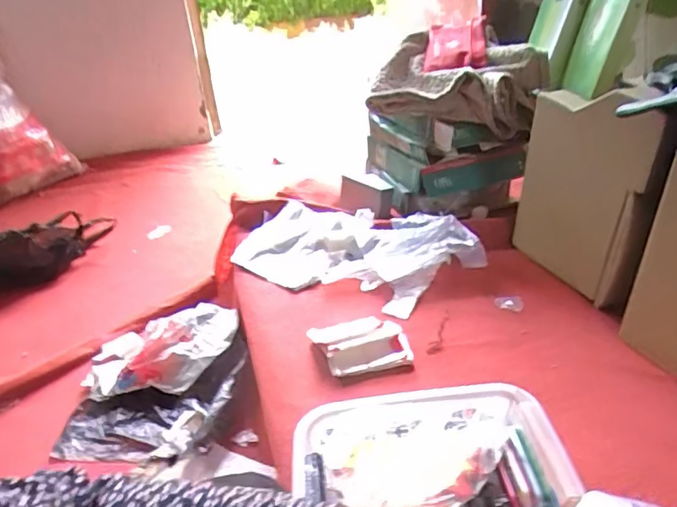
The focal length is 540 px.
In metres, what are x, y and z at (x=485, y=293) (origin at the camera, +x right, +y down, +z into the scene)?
(0.272, 0.073, 0.979)

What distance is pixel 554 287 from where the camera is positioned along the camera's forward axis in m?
0.99

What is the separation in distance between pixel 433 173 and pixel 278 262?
1.364 ft

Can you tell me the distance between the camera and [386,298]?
1.00 metres

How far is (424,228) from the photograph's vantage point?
1.07 m

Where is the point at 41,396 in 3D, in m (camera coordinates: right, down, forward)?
(-0.655, 0.316, 1.218)

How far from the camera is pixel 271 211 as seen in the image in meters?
1.23

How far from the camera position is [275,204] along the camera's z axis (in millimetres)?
1253

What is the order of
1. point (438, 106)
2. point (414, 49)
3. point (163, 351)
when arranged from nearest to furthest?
point (163, 351) < point (438, 106) < point (414, 49)

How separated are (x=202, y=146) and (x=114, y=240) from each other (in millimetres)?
1012

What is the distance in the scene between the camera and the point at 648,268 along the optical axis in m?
0.80

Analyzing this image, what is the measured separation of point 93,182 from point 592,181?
1.76 m

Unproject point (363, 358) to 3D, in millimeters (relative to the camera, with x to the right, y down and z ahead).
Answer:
(39, 161, 822)

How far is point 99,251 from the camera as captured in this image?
160.8cm

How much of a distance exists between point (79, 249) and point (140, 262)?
0.551 feet

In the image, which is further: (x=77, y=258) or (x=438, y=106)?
(x=77, y=258)

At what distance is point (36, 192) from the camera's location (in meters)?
2.03

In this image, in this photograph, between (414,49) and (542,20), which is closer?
(414,49)

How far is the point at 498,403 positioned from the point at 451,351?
21.1cm

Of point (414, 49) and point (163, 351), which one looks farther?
point (414, 49)

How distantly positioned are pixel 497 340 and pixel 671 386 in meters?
0.25

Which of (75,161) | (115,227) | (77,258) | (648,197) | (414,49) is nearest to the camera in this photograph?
(648,197)

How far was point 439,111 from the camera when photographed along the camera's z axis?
119.1 cm
